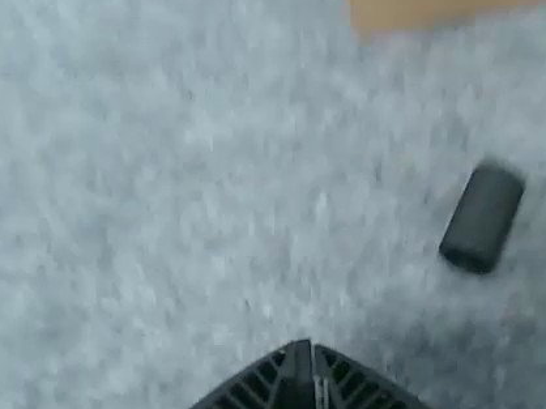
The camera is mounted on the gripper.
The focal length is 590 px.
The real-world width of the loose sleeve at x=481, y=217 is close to 0.018 metres.
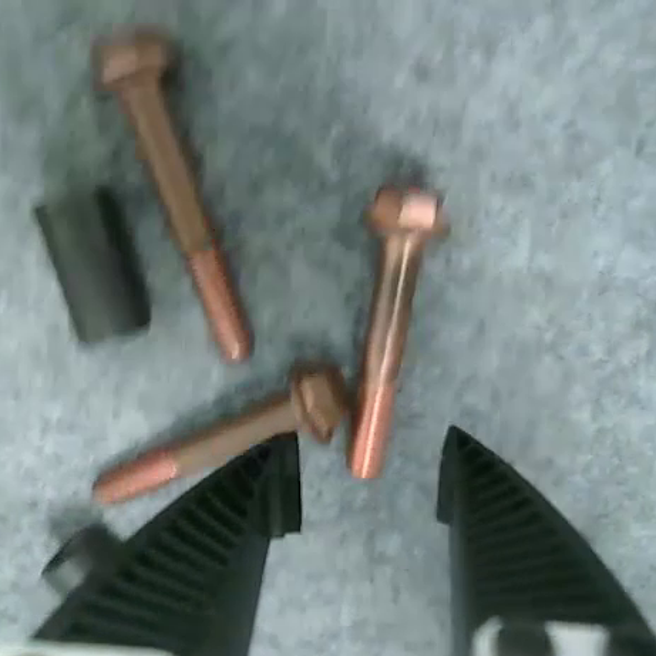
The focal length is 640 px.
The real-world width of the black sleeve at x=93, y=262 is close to 0.019 metres.
